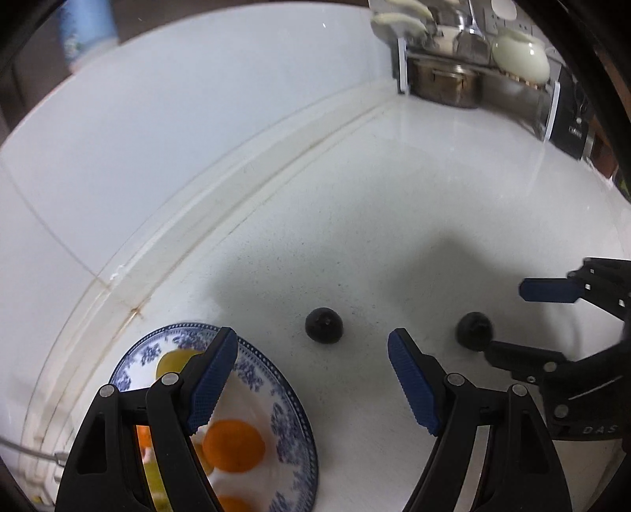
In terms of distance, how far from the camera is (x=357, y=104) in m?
0.38

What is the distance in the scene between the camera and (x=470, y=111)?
15.61 inches

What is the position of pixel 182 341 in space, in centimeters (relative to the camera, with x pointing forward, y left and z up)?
(17.8, 11.1, -6.3)

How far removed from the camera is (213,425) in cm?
11.7

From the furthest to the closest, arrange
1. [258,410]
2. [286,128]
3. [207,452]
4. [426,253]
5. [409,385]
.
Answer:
[286,128], [426,253], [258,410], [207,452], [409,385]

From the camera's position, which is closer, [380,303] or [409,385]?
[409,385]

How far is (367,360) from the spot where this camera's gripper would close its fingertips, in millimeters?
56

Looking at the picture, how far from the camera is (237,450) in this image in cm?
10.7

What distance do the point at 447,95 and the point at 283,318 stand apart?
0.59 m

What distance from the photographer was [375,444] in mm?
122

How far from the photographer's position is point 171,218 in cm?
22.8

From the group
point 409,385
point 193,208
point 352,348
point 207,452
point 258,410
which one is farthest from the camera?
point 193,208

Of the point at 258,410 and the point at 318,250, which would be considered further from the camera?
the point at 318,250

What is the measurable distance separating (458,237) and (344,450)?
0.21 m

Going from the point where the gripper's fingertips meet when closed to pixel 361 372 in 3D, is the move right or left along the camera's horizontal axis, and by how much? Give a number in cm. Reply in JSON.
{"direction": "right", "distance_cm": 3.4}

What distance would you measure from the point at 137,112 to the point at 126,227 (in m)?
0.12

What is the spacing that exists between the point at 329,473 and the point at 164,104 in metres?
0.33

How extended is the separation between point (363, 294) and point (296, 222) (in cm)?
10.9

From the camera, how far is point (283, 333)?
0.594 ft

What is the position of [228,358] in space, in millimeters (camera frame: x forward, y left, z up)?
(97, 37, -41)

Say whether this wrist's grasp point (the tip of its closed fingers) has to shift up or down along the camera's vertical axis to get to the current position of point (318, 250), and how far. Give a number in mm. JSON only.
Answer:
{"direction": "up", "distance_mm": 50}

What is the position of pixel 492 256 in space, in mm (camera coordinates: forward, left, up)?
(183, -170, 10)

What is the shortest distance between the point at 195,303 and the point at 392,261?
7.37 inches

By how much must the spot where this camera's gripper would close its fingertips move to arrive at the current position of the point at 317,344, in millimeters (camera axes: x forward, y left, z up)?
(41, -4, -22)

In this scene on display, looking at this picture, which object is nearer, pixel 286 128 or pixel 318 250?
pixel 318 250

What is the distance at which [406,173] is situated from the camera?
0.27 metres

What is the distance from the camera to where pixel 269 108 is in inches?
10.39
